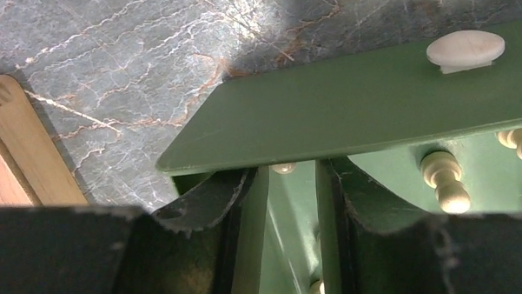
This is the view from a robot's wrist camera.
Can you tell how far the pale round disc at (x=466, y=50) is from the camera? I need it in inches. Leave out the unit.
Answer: 4.3
